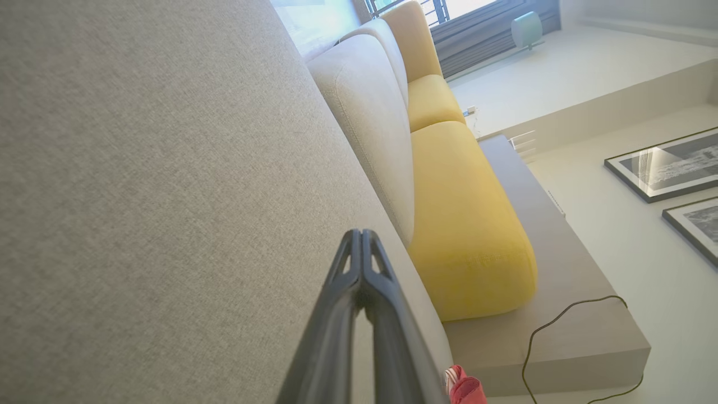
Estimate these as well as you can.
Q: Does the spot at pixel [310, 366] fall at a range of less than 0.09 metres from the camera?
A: Yes.
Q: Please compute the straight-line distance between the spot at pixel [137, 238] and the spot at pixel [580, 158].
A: About 2.316 metres, straight-line.
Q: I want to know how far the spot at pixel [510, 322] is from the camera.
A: It's roughly 0.902 metres from the lens.
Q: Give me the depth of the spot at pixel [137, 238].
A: 0.131 metres or so.
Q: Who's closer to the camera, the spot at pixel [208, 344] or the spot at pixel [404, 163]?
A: The closer one is the spot at pixel [208, 344].
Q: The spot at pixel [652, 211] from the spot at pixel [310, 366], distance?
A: Around 1.912 metres.
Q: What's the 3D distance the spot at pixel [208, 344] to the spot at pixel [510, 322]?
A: Somewhere around 0.996 metres.
